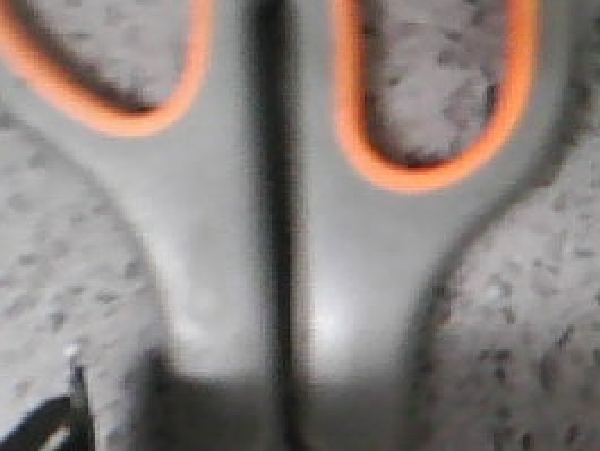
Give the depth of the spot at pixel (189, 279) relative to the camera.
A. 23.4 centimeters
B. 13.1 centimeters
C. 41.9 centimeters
B.
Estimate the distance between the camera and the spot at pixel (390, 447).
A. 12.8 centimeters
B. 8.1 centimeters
A.
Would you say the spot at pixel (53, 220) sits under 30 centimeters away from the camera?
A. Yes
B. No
A.
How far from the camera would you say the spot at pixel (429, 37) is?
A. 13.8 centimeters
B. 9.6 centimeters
A.
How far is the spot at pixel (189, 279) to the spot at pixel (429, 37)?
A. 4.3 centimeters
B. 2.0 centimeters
A.
